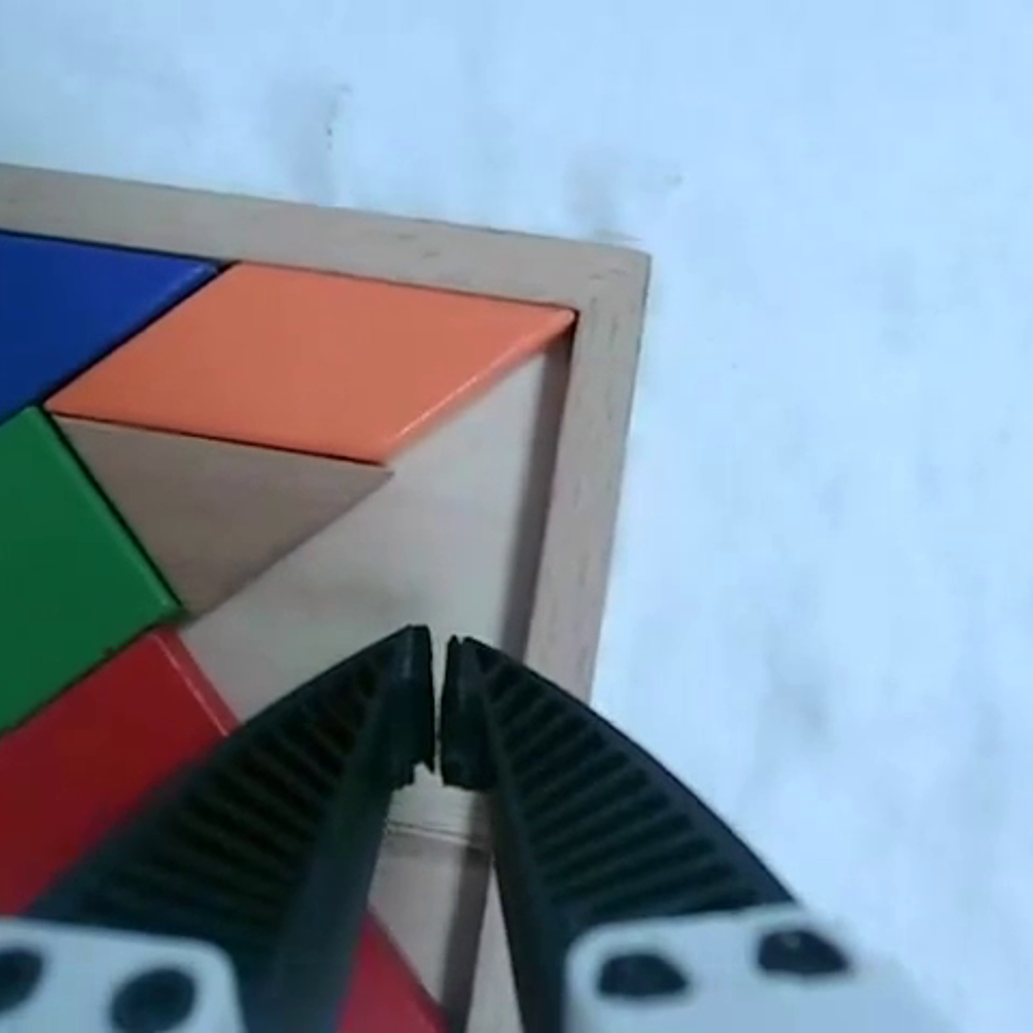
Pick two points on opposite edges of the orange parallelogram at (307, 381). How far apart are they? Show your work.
Physical size ≈ 2.8 cm
Edge pixels: (298, 450), (323, 273)
Size in pixels = √((323 − 298)² + (450 − 273)²) = 179 px
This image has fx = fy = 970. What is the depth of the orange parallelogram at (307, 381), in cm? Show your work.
Distance from the camera = focal length × physical size ÷ size in pixels = 970 × 2.8 ÷ 179 = 15.2 cm
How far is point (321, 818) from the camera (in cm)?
9.6
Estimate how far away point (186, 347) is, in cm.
14.6
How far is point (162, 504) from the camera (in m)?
0.144
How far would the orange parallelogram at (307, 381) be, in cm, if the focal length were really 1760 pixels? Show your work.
Distance from the camera = focal length × physical size ÷ size in pixels = 1760 × 2.8 ÷ 179 = 27.5 cm
